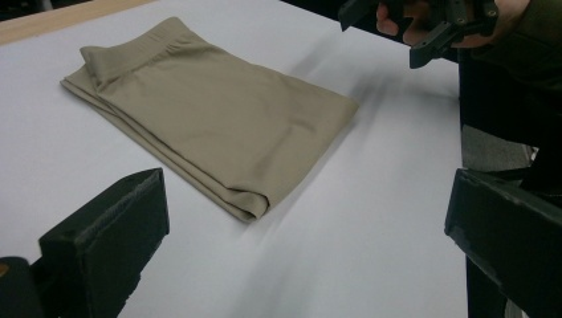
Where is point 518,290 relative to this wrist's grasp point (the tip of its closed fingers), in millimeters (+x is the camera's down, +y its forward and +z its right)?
(24, -46, 47)

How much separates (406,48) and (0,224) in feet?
1.927

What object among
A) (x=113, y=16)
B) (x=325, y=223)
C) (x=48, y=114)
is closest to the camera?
(x=325, y=223)

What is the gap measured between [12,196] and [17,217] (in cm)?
2.0

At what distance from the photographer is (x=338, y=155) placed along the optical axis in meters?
0.293

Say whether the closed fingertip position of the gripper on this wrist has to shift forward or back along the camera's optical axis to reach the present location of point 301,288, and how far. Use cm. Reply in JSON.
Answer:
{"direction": "forward", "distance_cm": 8.1}

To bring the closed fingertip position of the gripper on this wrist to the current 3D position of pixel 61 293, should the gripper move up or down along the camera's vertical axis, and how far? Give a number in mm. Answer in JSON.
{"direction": "down", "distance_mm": 18}

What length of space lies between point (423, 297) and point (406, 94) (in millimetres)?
288

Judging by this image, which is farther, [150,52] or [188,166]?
[150,52]

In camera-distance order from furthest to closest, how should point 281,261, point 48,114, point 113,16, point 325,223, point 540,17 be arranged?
1. point 113,16
2. point 540,17
3. point 48,114
4. point 325,223
5. point 281,261

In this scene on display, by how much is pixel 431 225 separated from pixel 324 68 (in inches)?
10.21

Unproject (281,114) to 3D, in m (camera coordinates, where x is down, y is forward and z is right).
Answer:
(-0.047, 0.304, 0.000)

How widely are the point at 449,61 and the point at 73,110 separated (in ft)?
1.906

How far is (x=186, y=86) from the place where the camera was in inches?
12.15

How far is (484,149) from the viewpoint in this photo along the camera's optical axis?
1597mm

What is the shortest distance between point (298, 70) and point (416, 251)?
269 mm

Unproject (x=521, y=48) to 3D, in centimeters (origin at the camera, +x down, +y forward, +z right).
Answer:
(-12.4, 31.9, 26.8)

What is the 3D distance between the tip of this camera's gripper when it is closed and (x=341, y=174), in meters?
0.170

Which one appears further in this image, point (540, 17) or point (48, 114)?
point (540, 17)

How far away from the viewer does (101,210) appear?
6.2cm

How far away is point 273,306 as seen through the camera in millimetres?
184

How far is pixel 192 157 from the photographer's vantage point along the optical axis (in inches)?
9.71

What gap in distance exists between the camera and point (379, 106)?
0.372m

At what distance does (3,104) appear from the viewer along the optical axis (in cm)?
25.6

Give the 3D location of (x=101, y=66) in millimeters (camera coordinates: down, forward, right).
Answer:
(-90, 278, -175)

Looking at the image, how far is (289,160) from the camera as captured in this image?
25.6 cm
